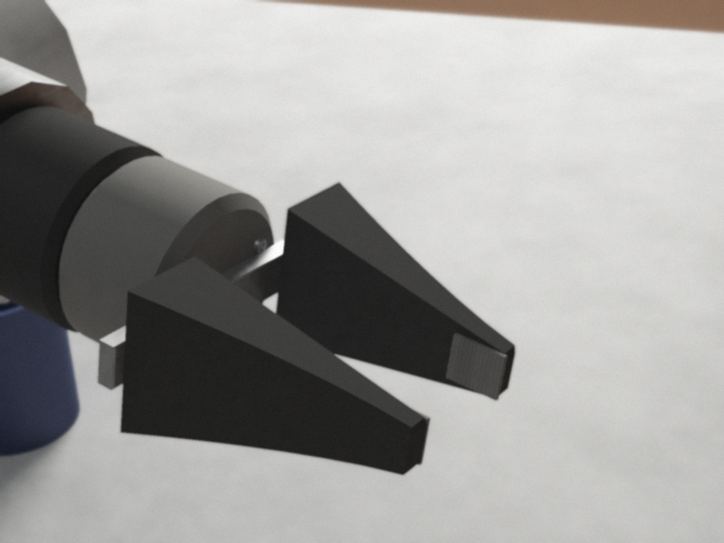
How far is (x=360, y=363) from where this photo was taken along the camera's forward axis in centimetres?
78.1

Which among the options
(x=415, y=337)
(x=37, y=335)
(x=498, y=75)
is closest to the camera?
(x=415, y=337)

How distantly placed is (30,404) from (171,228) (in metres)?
0.332

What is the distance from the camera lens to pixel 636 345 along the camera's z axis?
787 millimetres

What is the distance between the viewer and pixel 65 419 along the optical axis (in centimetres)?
73.3

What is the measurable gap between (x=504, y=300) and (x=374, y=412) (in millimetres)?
467

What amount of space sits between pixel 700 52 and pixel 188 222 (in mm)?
812

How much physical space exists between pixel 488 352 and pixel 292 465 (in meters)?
0.317

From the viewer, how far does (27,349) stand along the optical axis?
0.698m

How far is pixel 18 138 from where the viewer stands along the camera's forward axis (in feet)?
1.439

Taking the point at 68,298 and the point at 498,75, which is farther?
the point at 498,75

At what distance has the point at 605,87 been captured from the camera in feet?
3.569

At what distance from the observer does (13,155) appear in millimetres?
434

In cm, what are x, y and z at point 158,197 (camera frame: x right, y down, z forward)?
(-5.9, -2.1, 41.6)

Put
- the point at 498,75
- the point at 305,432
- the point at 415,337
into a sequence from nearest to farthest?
the point at 305,432, the point at 415,337, the point at 498,75

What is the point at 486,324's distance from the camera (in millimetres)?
414

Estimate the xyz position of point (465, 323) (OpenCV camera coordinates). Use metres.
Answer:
(0.030, 0.015, 0.411)

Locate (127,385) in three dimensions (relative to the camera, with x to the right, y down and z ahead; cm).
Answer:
(-6.4, 3.1, 39.3)

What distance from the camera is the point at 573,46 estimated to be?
116.0 cm

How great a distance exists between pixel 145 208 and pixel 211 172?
0.578 m

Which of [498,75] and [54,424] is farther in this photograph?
[498,75]

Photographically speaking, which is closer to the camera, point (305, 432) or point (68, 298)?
point (305, 432)

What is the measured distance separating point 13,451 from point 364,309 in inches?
13.76
